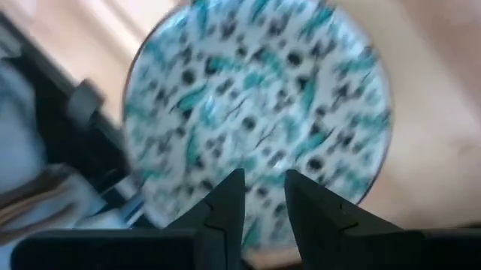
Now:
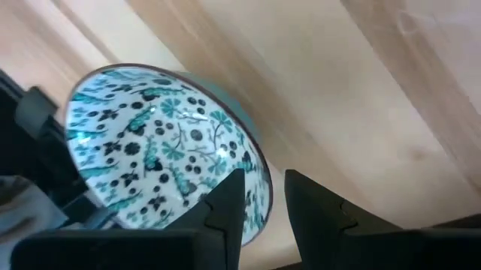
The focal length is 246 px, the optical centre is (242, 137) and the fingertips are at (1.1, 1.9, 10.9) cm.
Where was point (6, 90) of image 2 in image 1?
[58, 86]
